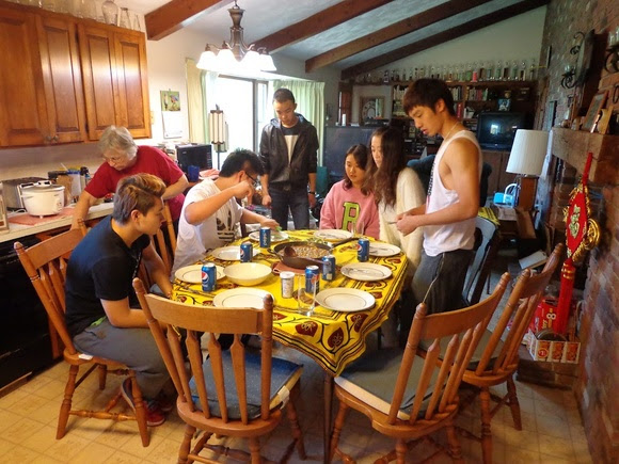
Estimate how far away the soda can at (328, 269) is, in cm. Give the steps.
Edge pixels: (329, 254), (328, 281)
Real span: about 11.0 cm
Apparent span = sqrt((329 - 328)^2 + (281 - 254)^2) = 27 px
Focal length: about 440 px
Distance from the camera = focal length * real span / apparent span = 440 * 11.0 / 27 = 179.3 cm
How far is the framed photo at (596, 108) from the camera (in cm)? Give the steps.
Edge pixels: (603, 90), (587, 130)
Real span: about 23.4 cm
Apparent span = sqrt((603 - 587)^2 + (130 - 90)^2) = 43 px
Distance from the camera = focal length * real span / apparent span = 440 * 23.4 / 43 = 239.4 cm
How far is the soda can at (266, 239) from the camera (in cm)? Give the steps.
Edge pixels: (265, 227), (265, 248)
Real span: about 10.6 cm
Apparent span = 248 - 227 = 21 px
Distance from the camera = focal length * real span / apparent span = 440 * 10.6 / 21 = 222.1 cm
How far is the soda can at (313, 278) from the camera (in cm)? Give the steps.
Edge pixels: (315, 265), (315, 294)
Real span: about 11.1 cm
Apparent span = 294 - 265 = 29 px
Distance from the camera = focal length * real span / apparent span = 440 * 11.1 / 29 = 168.4 cm
